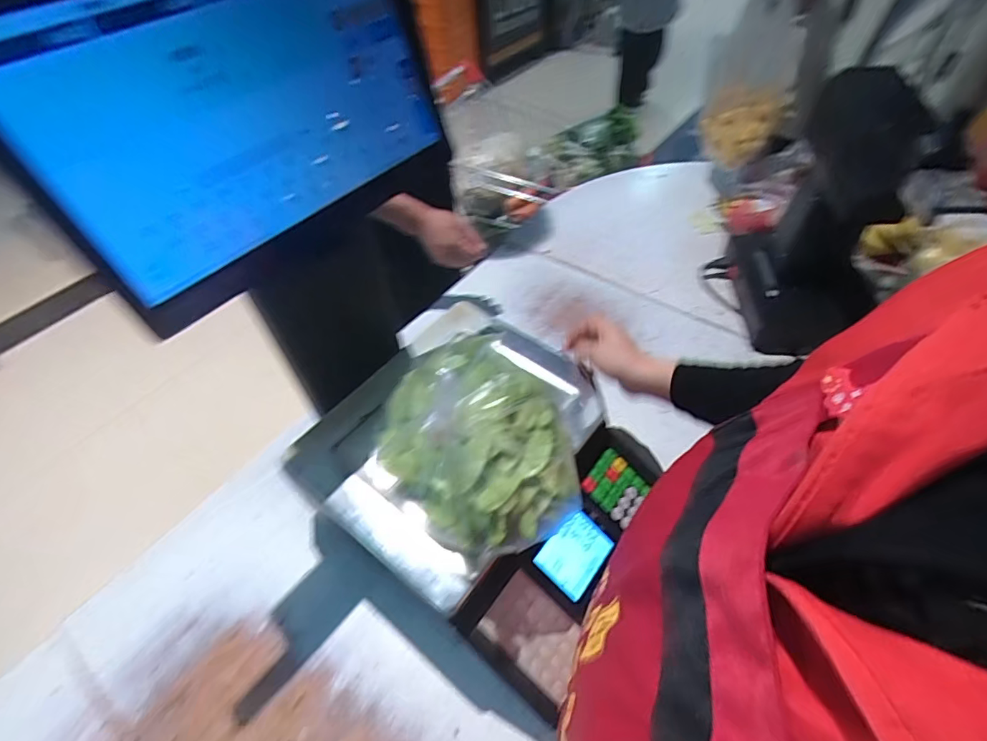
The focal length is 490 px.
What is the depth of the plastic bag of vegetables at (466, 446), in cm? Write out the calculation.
Edge pixels: (416, 358), (551, 534)
Real size ≈ 25.1 cm
Apparent size = √((551 − 416)² + (534 − 358)²) = 222 px
Distance from the camera = focal length × real size / apparent size = 490 × 25.1 / 222 = 55.4 cm
